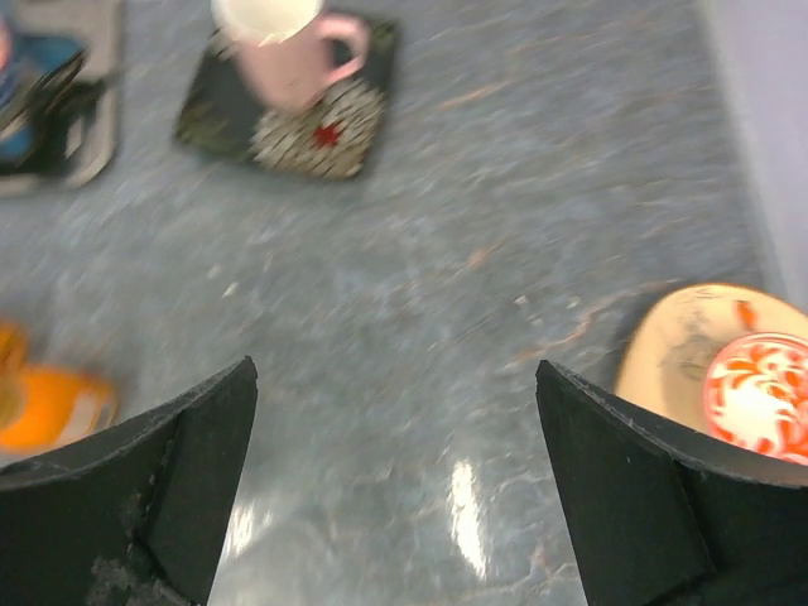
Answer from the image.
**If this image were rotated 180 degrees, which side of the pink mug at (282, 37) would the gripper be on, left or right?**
left

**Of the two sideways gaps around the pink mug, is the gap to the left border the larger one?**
no

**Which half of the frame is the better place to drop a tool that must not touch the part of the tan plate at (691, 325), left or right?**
left

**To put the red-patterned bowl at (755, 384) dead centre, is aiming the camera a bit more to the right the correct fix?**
yes

